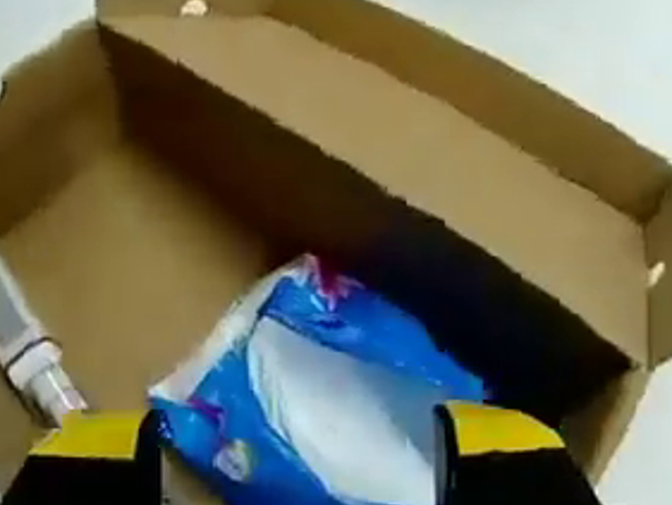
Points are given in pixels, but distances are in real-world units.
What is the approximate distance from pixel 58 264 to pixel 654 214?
32.6cm

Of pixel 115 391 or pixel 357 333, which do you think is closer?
pixel 357 333

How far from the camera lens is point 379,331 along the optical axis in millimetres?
174

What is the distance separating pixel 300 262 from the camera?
21.4cm

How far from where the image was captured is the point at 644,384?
0.13 meters

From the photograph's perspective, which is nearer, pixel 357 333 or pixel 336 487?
pixel 336 487

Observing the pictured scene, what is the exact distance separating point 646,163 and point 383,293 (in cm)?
16.7

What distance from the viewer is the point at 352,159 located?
0.17 m

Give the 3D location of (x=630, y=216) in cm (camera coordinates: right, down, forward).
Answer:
(16.7, -1.5, 25.1)

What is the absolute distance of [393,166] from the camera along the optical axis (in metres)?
0.18

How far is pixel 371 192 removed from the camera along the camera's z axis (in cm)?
17.2

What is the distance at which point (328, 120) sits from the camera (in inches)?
7.82

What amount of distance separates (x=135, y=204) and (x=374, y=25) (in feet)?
0.60

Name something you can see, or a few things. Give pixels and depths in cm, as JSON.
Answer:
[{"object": "open cardboard shoe box", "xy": [245, 140], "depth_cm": 20.6}, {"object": "blue soft pack", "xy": [316, 439], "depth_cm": 15.0}]

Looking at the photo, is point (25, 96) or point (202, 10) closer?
point (25, 96)

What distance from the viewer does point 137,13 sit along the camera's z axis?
24.3cm

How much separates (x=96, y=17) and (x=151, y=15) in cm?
3.7

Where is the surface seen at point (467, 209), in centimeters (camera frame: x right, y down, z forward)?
(4.7, -1.5, 17.4)
